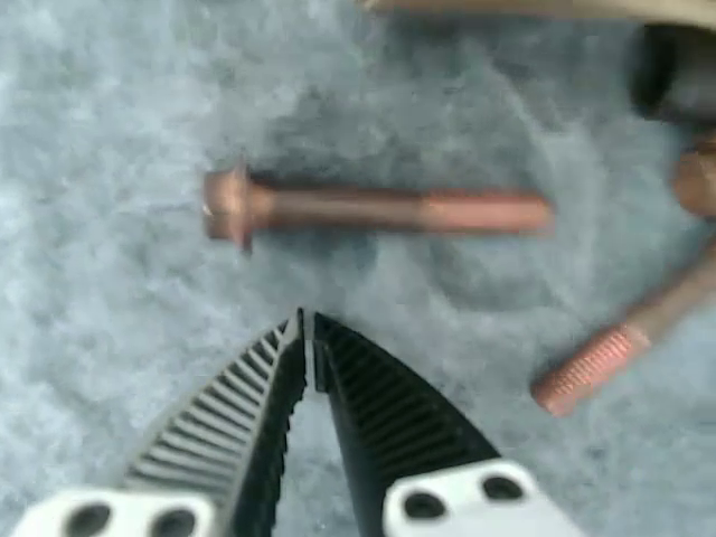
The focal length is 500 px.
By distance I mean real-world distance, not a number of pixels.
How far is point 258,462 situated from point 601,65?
10.5 cm

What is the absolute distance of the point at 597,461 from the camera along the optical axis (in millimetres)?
139

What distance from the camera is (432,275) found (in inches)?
4.75

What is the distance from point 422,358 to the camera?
0.127 meters

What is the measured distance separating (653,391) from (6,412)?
168 mm

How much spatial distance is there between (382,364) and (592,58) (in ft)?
0.258

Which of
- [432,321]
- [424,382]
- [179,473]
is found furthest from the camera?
[432,321]

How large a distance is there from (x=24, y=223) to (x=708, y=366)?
0.559ft

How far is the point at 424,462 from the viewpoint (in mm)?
82

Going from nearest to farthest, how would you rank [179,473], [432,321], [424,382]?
[179,473]
[424,382]
[432,321]

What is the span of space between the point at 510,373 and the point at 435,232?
0.043 m

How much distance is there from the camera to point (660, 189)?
0.380 ft

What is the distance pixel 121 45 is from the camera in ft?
0.344

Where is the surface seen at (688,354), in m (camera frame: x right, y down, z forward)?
(0.085, 0.021, 0.129)

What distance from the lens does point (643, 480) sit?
0.141 metres

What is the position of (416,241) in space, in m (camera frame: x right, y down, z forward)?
(0.014, -0.007, 0.118)

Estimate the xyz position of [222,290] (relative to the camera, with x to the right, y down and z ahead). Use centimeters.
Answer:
(-3.2, 0.5, 12.0)

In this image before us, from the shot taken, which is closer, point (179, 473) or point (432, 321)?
point (179, 473)

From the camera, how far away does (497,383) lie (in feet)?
0.426

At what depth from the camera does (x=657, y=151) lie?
0.372 ft

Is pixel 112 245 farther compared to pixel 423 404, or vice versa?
pixel 112 245

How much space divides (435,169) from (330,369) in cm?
5.0
